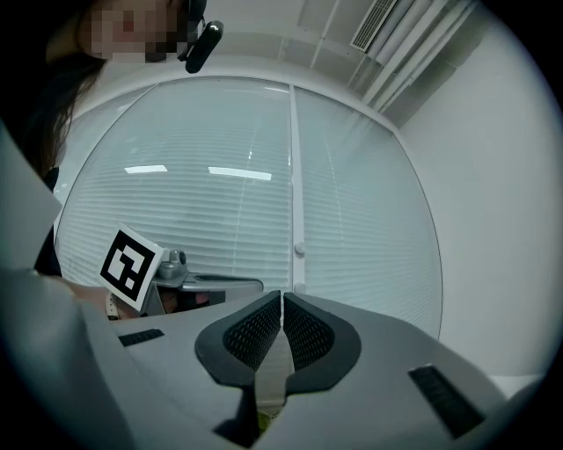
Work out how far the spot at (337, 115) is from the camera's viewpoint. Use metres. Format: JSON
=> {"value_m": 0.691}
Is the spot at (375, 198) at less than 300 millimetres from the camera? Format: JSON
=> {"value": false}
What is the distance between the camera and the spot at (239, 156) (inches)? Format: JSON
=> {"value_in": 16.5}
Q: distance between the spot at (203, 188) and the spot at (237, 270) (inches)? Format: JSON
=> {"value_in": 10.1}
